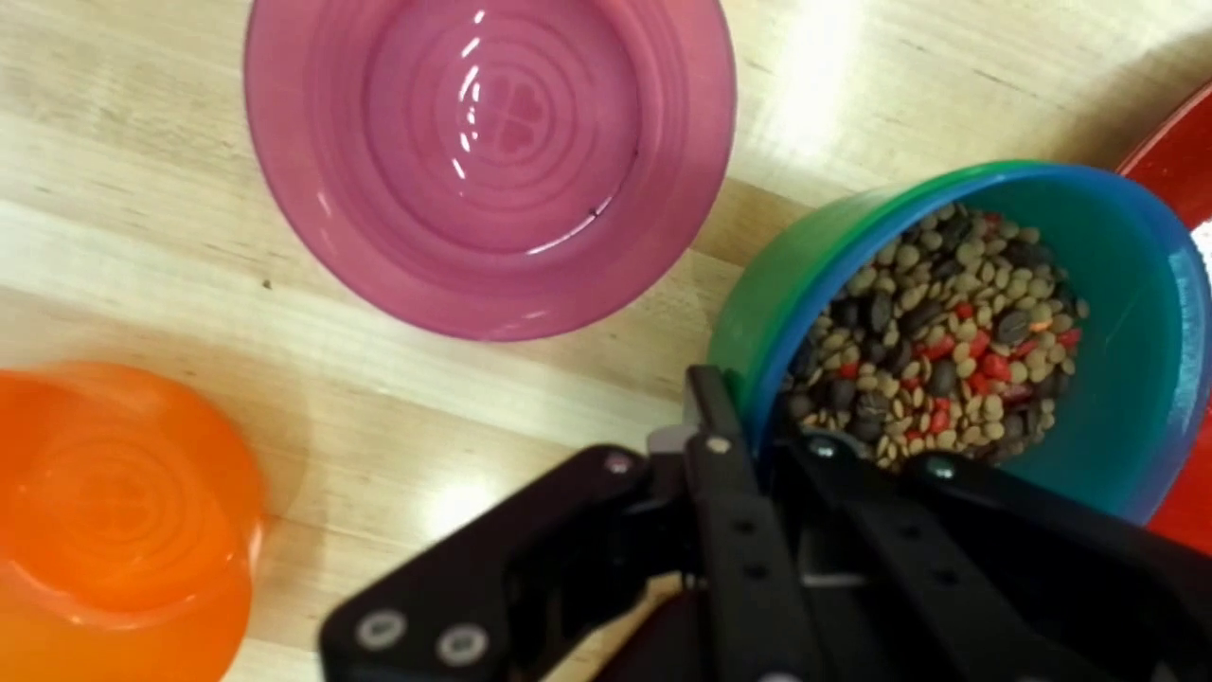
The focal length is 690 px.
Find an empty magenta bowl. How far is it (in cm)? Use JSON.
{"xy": [502, 123], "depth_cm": 21.6}
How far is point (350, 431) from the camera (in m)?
0.241
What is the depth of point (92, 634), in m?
0.240
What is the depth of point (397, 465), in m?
0.246
